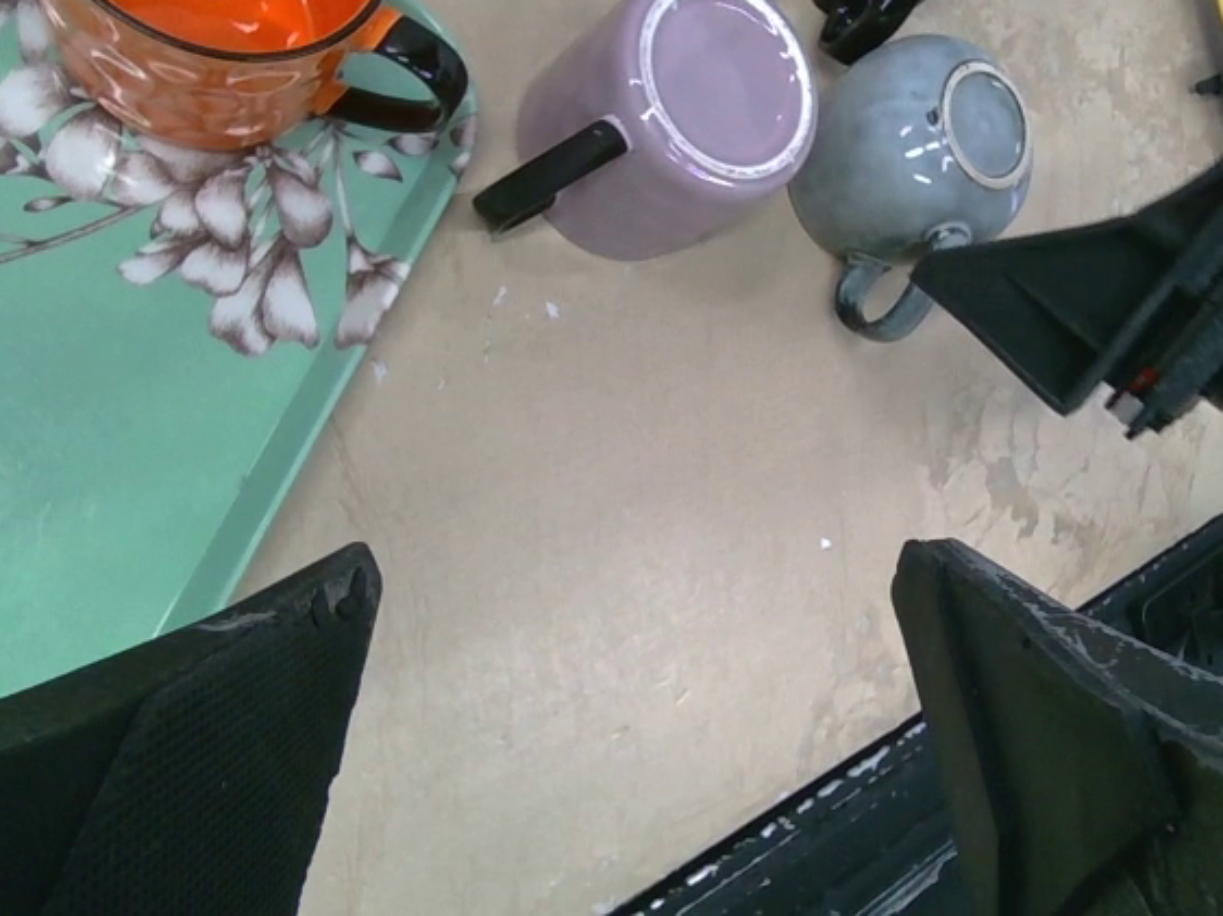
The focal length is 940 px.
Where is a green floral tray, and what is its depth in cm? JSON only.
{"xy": [79, 301], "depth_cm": 28.2}
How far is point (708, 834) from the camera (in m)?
0.387
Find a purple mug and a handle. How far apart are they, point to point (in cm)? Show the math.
Purple mug: pixel (669, 109), depth ≈ 30.4 cm
Handle: pixel (521, 192), depth ≈ 31.3 cm
Gap in the image plane ≈ 5.6 cm
Depth gap = 31.3 - 30.4 = 0.9 cm
Straight-line distance = √(gap in the image plane² + depth gap²) = √(5.6² + 0.9²) = 5.7 cm
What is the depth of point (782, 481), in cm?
42.0
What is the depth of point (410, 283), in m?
0.341
